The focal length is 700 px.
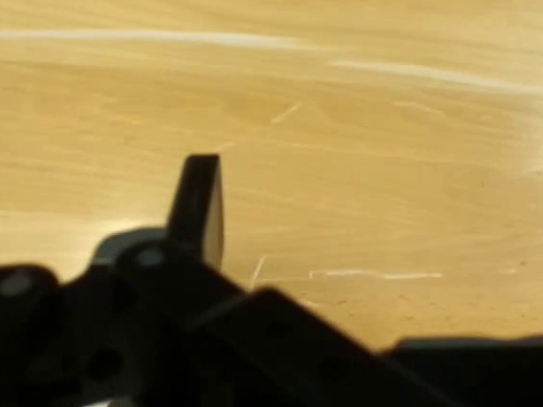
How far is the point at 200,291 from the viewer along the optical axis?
0.104 meters

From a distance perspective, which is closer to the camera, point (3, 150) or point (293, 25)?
point (293, 25)

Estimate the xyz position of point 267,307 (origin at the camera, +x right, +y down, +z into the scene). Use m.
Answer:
(0.000, 0.014, 0.094)

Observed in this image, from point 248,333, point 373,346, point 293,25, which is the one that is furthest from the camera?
point 373,346

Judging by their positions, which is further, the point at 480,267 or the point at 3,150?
the point at 480,267

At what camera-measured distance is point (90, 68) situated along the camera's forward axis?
0.350 metres

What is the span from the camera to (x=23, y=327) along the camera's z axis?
9.8cm

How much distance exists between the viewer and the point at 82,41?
13.50 inches

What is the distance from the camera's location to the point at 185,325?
9.7cm

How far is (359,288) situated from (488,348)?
323 millimetres

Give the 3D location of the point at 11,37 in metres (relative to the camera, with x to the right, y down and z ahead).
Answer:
(-0.125, -0.081, 0.342)

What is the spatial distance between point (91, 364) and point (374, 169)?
0.282m

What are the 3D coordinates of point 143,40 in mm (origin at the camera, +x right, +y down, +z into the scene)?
(-62, -80, 342)

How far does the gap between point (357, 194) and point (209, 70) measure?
4.13 inches

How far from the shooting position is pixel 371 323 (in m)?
0.426

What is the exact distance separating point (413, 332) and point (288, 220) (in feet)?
0.362

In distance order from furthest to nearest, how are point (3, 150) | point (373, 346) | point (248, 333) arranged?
point (373, 346) → point (3, 150) → point (248, 333)

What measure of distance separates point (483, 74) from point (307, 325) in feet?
0.948

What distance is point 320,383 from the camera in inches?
3.15

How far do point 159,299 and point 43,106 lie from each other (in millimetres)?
283

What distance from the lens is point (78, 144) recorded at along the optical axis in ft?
1.219

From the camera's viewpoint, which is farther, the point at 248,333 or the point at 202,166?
the point at 202,166

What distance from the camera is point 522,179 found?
37.7 cm
